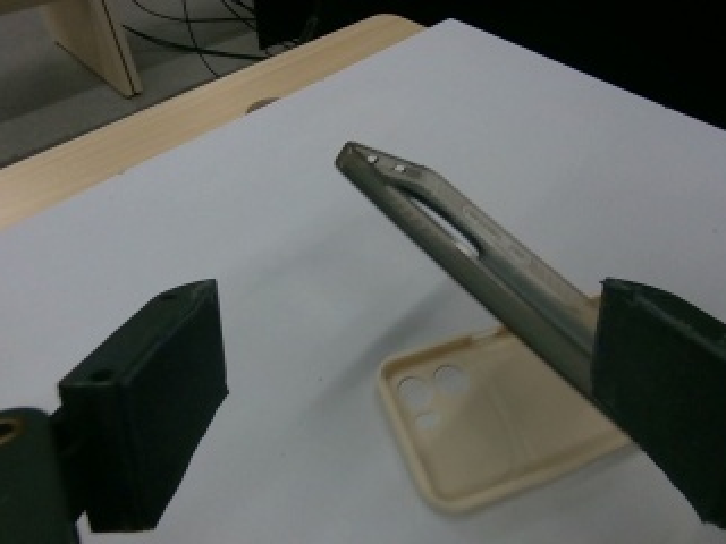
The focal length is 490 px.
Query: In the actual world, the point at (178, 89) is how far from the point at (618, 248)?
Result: 160.3cm
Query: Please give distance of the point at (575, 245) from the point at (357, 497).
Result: 21.5cm
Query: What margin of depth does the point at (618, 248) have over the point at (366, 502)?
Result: 10.4cm
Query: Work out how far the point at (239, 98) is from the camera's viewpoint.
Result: 46.6cm
